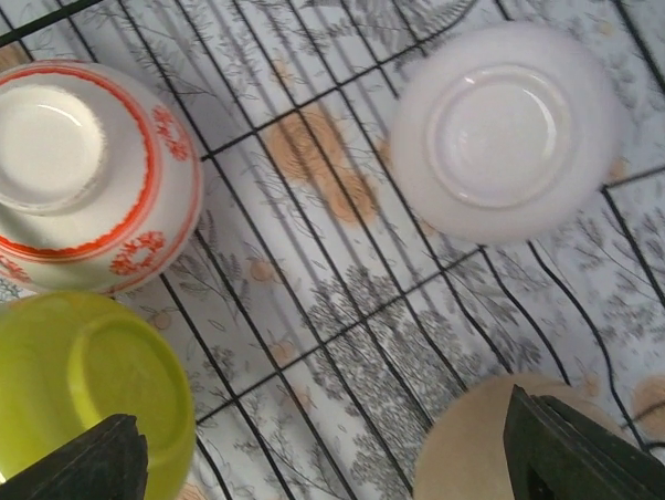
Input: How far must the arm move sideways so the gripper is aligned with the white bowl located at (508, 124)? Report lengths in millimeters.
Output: right: 77 mm
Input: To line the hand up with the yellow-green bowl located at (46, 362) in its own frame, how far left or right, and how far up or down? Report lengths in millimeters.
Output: left: 89 mm and down: 20 mm
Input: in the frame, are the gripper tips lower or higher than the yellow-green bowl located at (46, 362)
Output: lower
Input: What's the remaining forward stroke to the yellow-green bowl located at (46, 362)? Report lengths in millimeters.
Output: ~50 mm
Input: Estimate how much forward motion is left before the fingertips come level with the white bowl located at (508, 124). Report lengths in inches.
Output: ~5.5 in
